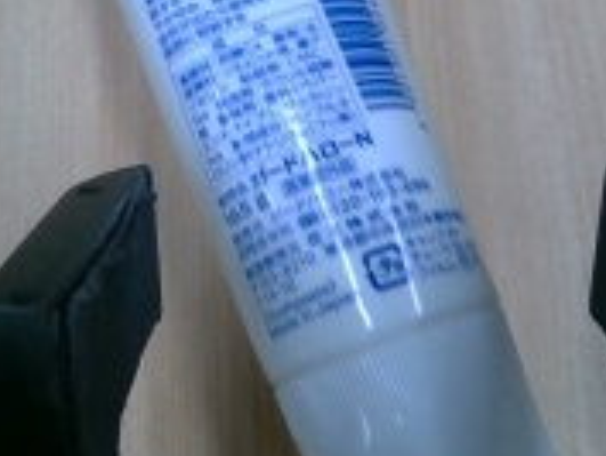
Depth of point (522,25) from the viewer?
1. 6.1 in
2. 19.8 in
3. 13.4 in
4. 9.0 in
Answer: 1
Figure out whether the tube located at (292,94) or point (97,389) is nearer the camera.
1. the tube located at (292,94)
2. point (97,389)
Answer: 2
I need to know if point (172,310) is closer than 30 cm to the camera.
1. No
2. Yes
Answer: 2
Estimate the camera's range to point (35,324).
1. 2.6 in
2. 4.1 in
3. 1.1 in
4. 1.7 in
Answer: 1
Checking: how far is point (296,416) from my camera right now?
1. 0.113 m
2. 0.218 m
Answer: 1
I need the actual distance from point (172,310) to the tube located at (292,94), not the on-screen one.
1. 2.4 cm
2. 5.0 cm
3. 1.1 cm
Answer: 2
